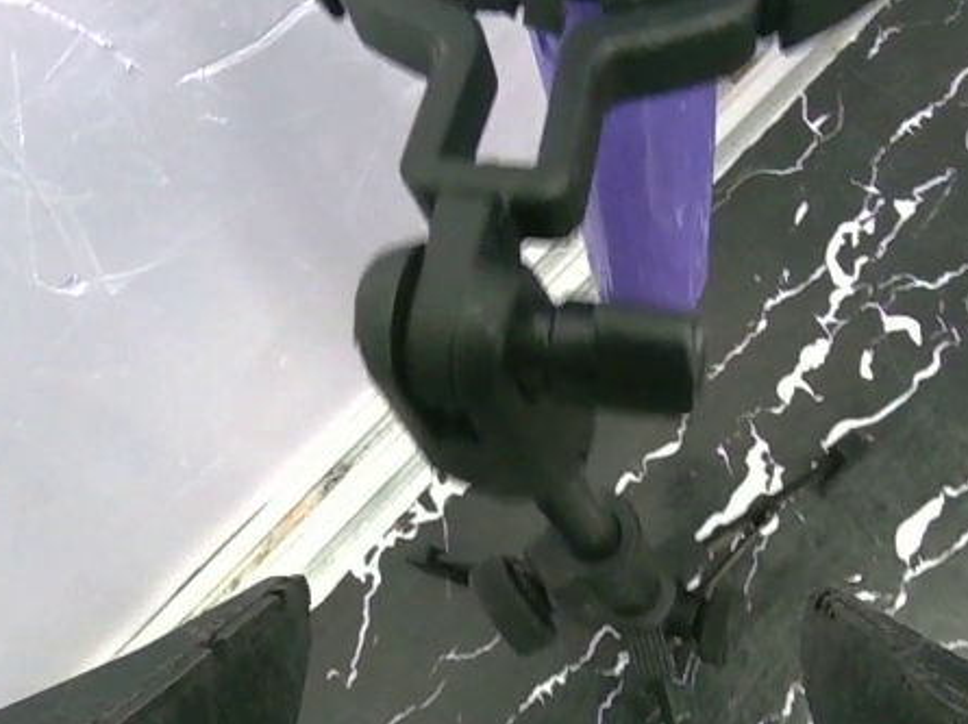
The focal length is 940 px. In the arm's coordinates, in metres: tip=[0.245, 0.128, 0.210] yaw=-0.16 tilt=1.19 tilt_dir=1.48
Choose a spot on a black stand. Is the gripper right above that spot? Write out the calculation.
Black stand: pixel (497, 364)
Going straight down, the gripper lands at: (648, 707)
Error right in the image ≈ 0.007 m (measured in the arm's xy plane; from this camera angle, the point appears left of the landing spot)
Error up in the image ≈ 0.010 m
Image right, in the arm's axes = (cos(yaw), sin(yaw)) = (cos(-0.16), sin(-0.16)) = (0.987, -0.159)
Image up, in the arm's axes = (-sin(yaw), cos(yaw)) = (0.159, 0.987)
Move = error right * image right + error up * image up = 0.007 * (0.987, -0.159) + 0.010 * (0.159, 0.987) = (0.008, 0.009) m
Target = tip + move = (0.245, 0.128) + (0.008, 0.009) = (0.253, 0.137) m
Distance to move = sqrt(0.008^2 + 0.009^2) = 0.012 m
Lined up (within 0.02 m)? 0.012 < 0.02, so yes
